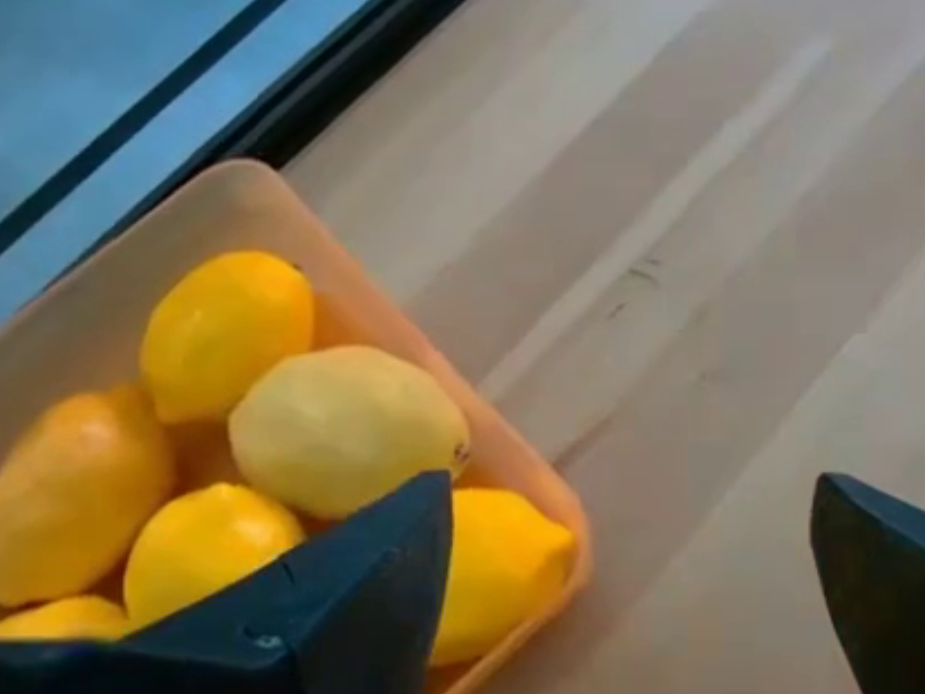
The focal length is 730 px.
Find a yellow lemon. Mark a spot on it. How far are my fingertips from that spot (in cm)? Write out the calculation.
Where the fingertips would meet: pixel (618, 512), depth ≈ 11.0 cm
Yellow lemon: pixel (511, 554), depth ≈ 20.9 cm
Forward = object depth - fingertip depth = 20.9 - 11.0 = 9.9 cm
Right of the fingertips ≈ -2.1 cm
Down from the fingertips ≈ 2.9 cm
Total distance = √(forward² + right² + down²) = √(9.9² + (-2.1)² + 2.9²) = 10.5 cm
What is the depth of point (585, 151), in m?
0.308
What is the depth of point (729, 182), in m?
0.293
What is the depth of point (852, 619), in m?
0.095
